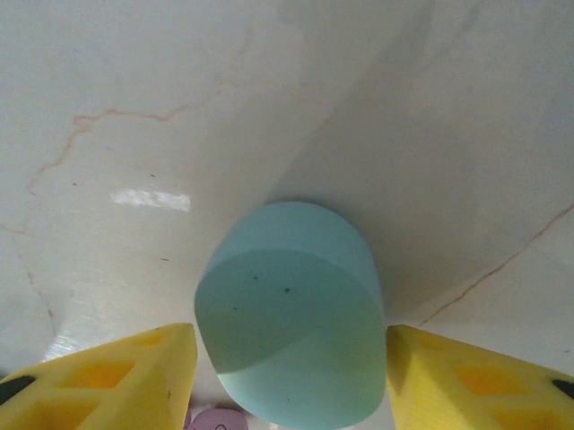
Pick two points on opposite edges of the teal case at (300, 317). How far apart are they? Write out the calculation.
Actual size ≈ 4.1 cm
Edges: (203, 339), (382, 299)
Apparent size = sqrt((382 - 203)^2 + (339 - 299)^2) = 183 px
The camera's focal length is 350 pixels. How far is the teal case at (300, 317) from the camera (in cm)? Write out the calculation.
Depth = focal length * actual size / apparent size = 350 * 4.1 / 183 = 7.8 cm
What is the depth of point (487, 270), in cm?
8.7
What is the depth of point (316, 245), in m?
0.07
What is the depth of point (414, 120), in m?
0.07
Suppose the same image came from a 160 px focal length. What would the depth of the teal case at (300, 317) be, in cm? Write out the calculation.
Depth = focal length * actual size / apparent size = 160 * 4.1 / 183 = 3.6 cm
